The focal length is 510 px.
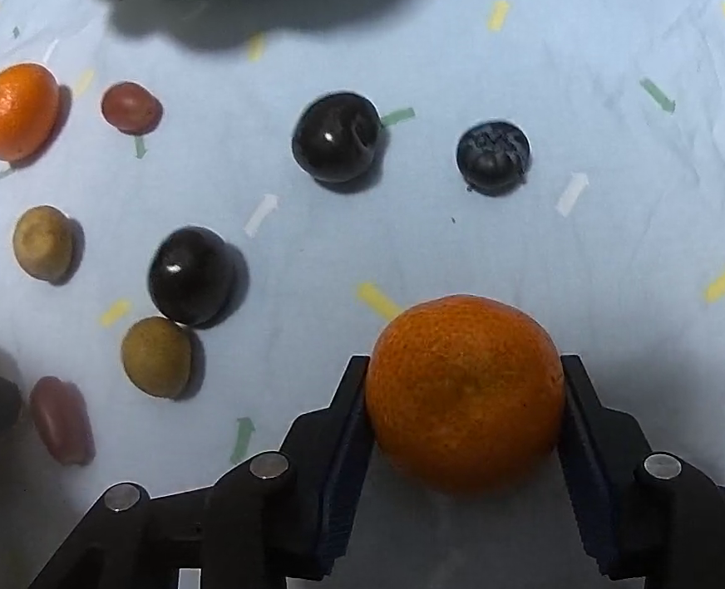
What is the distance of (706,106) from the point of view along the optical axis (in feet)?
0.43

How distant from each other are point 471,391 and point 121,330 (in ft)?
0.40

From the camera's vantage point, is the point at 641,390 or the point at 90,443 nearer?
the point at 641,390

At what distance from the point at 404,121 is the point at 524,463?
11.2 centimetres

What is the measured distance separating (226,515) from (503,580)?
0.08 meters

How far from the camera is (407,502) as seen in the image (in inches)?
4.97

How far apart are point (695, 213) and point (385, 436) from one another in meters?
0.11

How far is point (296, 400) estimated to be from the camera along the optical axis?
0.14 metres

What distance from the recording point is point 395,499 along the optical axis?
0.418 ft

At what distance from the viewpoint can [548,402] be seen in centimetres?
9.5

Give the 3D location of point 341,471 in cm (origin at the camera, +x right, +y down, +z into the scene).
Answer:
(-0.5, 3.1, 8.6)

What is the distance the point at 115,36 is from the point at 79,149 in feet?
0.21

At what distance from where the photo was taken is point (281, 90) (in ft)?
0.57

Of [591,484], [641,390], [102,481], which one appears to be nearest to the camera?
[591,484]

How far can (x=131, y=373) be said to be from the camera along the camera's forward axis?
0.14 metres

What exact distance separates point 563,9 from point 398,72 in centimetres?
6.7

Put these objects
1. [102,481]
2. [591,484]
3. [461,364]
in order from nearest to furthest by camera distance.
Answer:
[591,484] → [461,364] → [102,481]

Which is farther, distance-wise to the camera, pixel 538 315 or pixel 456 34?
pixel 456 34

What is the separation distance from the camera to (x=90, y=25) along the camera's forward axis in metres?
0.22

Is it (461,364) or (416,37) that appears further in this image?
(416,37)

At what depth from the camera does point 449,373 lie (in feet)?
0.31

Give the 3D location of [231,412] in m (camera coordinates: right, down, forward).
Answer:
(-0.039, 0.035, 0.144)

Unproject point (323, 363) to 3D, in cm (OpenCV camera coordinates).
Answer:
(-1.1, 1.9, 14.2)
